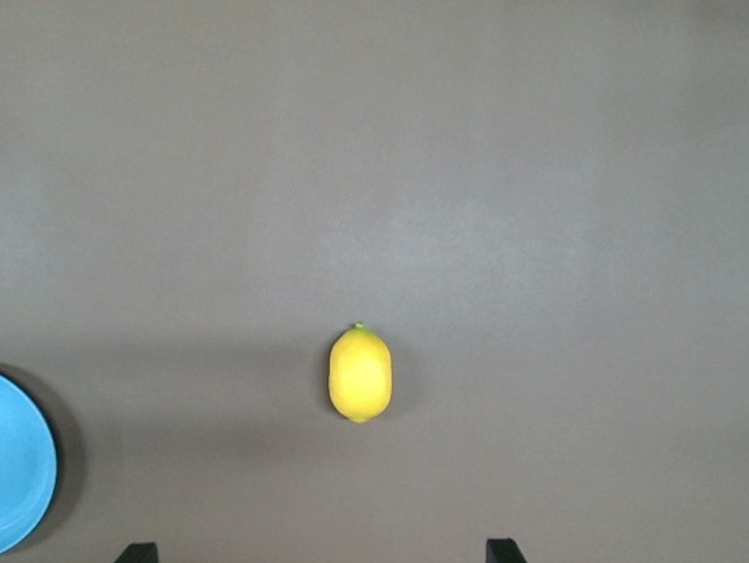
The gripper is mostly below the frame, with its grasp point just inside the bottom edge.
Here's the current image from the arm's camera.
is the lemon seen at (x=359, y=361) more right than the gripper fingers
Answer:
yes
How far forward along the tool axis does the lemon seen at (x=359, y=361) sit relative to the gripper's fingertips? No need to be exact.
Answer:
around 34 cm
